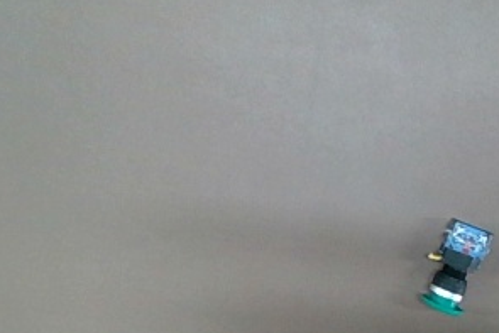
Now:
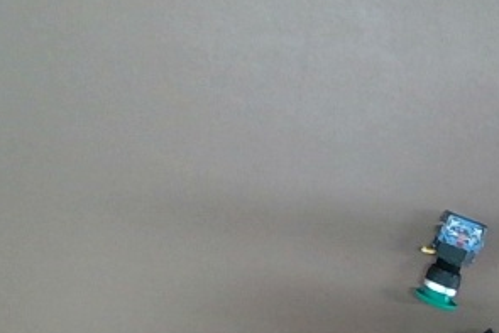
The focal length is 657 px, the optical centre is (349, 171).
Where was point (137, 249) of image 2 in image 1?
[151, 254]
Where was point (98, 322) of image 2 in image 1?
[112, 325]
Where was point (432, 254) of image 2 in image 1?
[438, 260]
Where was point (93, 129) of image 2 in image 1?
[110, 136]
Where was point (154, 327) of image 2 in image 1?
[167, 330]
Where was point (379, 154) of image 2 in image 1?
[388, 163]
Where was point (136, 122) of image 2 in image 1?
[151, 130]
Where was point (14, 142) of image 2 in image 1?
[33, 149]
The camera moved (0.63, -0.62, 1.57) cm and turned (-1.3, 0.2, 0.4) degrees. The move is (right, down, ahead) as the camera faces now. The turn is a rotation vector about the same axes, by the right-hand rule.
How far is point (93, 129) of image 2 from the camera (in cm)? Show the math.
In image 1: (110, 136)
Lens distortion: small
Without the rotation = (110, 136) rotated by (1.3, -0.2, -0.4) degrees = (107, 123)
Parallax in x = 107 - 93 = 14 px
Pixels from centre = 107 - 349 = -242 px
Depth = (focal length · move right - pixels from centre · move ahead) / parallax = (657 · 0.63 - (-242) · 1.57) / 14 = (413.91 - (-379.94)) / 14 = 793.85 / 14 = 56.7 cm
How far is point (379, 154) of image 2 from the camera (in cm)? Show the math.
In image 1: (388, 163)
Lens distortion: small
Without the rotation = (388, 163) rotated by (1.3, -0.2, -0.4) degrees = (386, 148)
Parallax in x = 386 - 379 = 7 px, too small to triangulate
Depth by eye ≈ 55.9 cm
